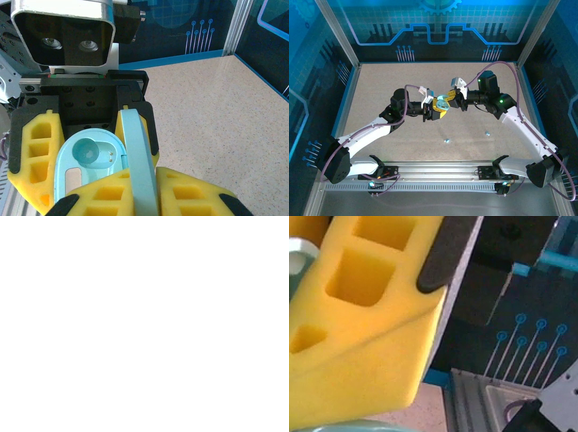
1. Is the point at (480,284) nearer than 6 centimeters to the camera or not?
No.
2. How far back from the lens is the point at (347,296)? Use a full sentence.
The distance between the lens and the point at (347,296) is 7.9 centimeters.
3. Distance of the point at (442,242) from the lens? Use a full sentence.
The depth of the point at (442,242) is 7.6 centimeters.
4. In this picture, how far from the camera is the point at (407,297)? Use a full sentence.
As far as I can tell, the point at (407,297) is 7.1 centimeters from the camera.
5. What's the depth of the point at (394,371) in this frame? Use a full sentence.
The depth of the point at (394,371) is 7.5 centimeters.
6. How far is the point at (347,296) located from the point at (407,297)? Use a full sentence.
The Euclidean distance from the point at (347,296) to the point at (407,297) measures 1.5 centimeters.
7. What depth would a depth sensor at the camera report for the point at (390,347)? Use a full sentence.
The point at (390,347) appears at a camera distance of 7.1 centimeters.
